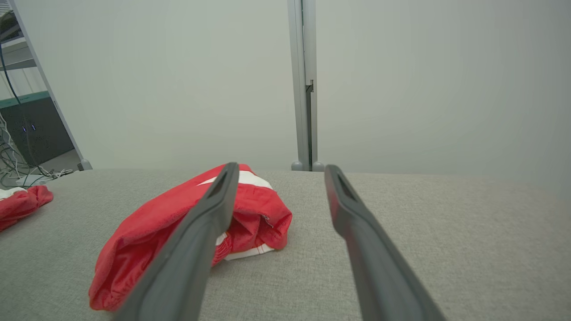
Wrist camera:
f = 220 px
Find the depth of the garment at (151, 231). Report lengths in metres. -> 0.179
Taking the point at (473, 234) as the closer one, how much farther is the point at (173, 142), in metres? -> 0.549
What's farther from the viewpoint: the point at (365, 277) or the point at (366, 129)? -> point at (366, 129)
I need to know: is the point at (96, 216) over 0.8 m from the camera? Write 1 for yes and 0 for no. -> 0
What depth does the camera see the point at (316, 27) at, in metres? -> 0.543
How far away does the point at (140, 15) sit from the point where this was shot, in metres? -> 0.621
